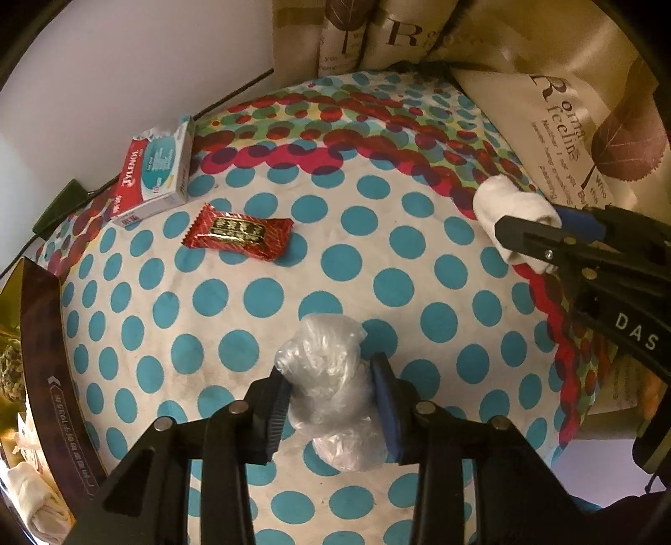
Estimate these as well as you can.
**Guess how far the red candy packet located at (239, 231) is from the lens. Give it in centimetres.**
about 13.8 centimetres

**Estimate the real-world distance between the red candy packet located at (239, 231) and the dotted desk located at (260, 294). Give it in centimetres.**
about 3.8 centimetres

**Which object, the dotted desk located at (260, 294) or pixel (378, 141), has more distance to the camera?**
pixel (378, 141)

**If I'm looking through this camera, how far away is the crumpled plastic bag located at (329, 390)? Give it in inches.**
about 4.1 inches

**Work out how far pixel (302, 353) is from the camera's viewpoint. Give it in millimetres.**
about 109 millimetres

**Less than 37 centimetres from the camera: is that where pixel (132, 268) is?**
yes

